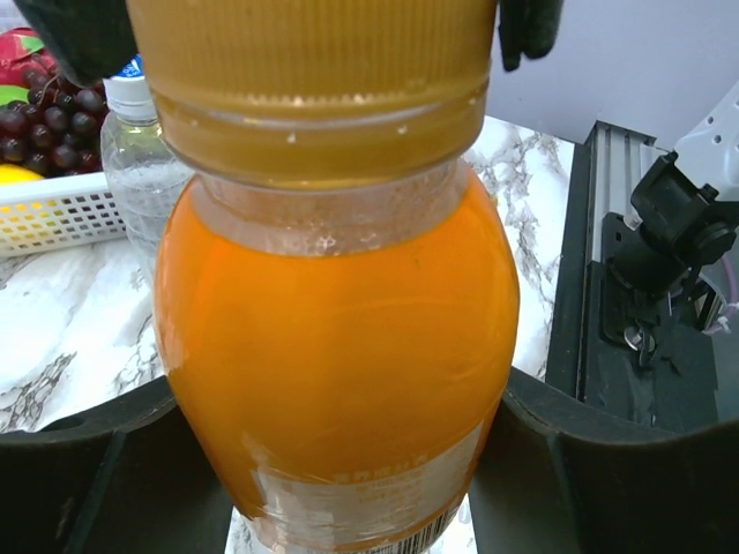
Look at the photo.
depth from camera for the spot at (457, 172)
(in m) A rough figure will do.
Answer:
0.07
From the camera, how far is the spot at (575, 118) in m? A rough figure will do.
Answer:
0.70
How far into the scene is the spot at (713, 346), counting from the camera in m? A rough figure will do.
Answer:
0.46
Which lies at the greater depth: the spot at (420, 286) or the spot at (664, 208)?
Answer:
spot at (664, 208)
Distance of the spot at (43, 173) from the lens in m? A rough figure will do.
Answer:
0.40
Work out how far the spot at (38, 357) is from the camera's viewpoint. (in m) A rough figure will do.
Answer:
0.36
